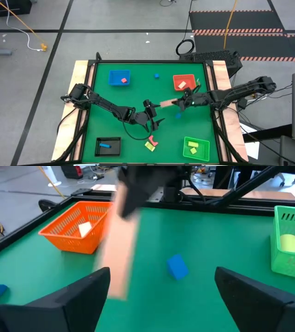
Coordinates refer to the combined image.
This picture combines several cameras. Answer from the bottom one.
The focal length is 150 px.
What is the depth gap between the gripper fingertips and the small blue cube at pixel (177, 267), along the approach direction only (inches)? 5.5 in
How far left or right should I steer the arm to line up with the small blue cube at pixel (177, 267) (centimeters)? Right by 4.0 cm
